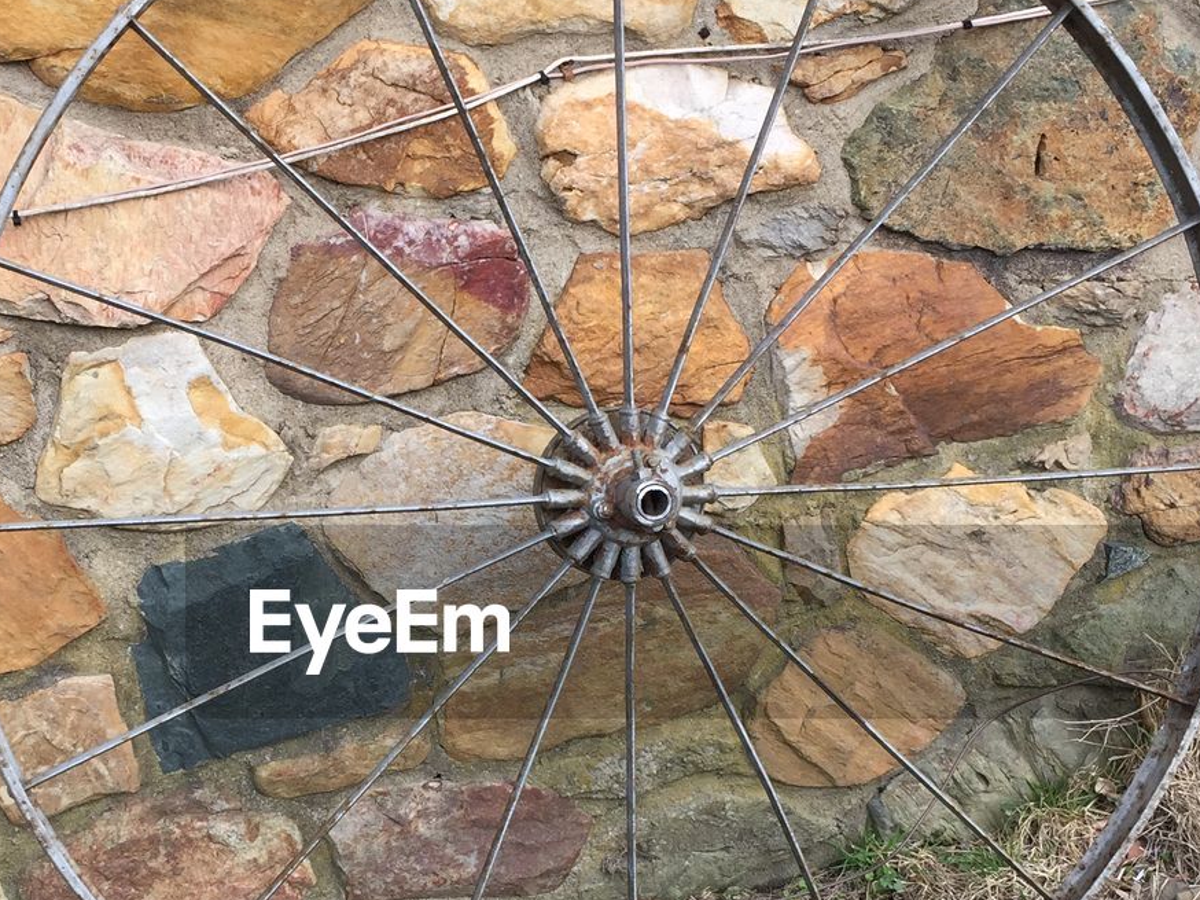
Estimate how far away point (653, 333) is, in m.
2.133
